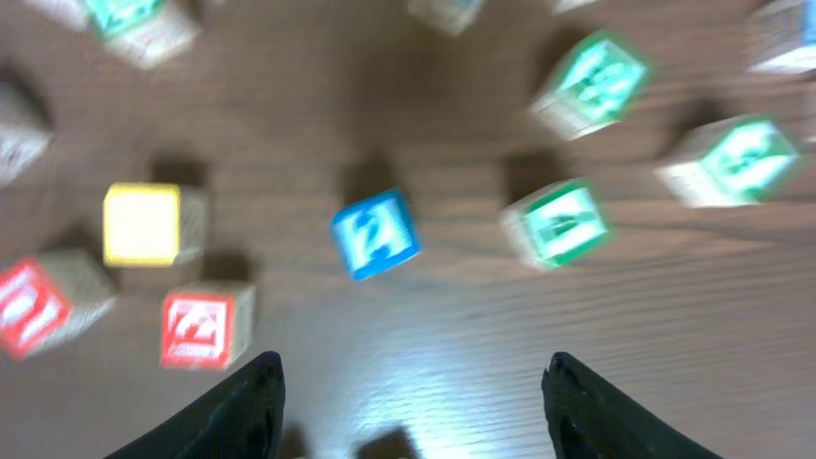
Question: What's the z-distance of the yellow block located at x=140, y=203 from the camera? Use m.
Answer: Around 0.173 m.

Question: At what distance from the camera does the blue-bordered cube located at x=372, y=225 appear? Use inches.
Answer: The camera is 7.0 in from the blue-bordered cube located at x=372, y=225.

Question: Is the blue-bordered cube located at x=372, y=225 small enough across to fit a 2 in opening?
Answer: Yes

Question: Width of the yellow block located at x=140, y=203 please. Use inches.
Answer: Somewhere near 1.2 in.

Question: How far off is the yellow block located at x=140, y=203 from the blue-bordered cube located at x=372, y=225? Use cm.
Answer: Straight line: 9.8 cm.

